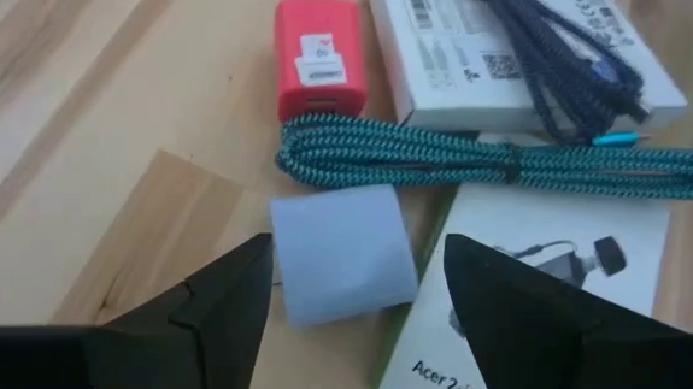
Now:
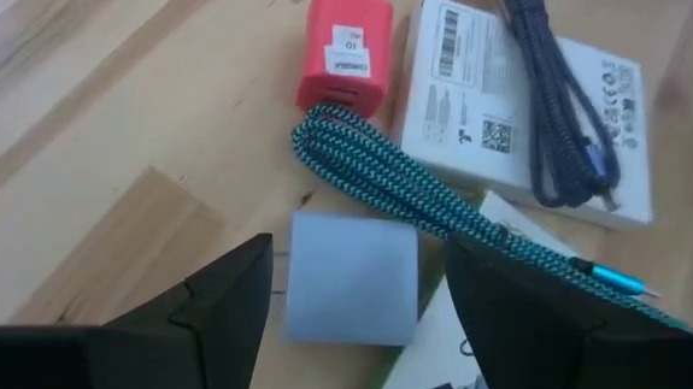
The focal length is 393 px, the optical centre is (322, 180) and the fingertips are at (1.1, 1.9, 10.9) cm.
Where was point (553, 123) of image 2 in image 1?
[546, 54]
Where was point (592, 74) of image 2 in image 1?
out of view
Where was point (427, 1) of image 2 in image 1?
out of view
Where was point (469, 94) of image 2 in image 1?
[457, 38]
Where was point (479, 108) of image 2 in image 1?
[473, 48]
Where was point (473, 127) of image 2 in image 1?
[475, 64]
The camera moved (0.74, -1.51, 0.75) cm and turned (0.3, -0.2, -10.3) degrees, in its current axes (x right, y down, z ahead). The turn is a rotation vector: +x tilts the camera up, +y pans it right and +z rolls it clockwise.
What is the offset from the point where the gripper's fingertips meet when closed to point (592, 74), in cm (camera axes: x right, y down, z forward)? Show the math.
Same point in image 1: out of view, so can't triangulate
Depth by eye ≈ 17.7 cm
Right of the camera ≈ 12.3 cm
Down from the camera ≈ -4.9 cm
From the fingertips = (right, down, depth) − fingertips = (12.3, -4.9, 17.7) − (1.1, 1.9, 10.9) = (11.2, -6.8, 6.8) cm
Between the fingers? no
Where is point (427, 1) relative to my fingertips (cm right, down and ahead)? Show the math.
Same point in image 1: out of view, so can't triangulate
Depth by eye ≈ 17.2 cm
Right of the camera = (x − centre x) × depth ÷ focal length = (427 − 322) × 17.2 ÷ 393 = 4.6 cm
Down from the camera = (y − centre y) × depth ÷ focal length = (1 − 180) × 17.2 ÷ 393 = -7.8 cm
From the fingertips = (right, down, depth) − fingertips = (4.6, -7.8, 17.2) − (1.1, 1.9, 10.9) = (3.5, -9.7, 6.3) cm
Between the fingers? no
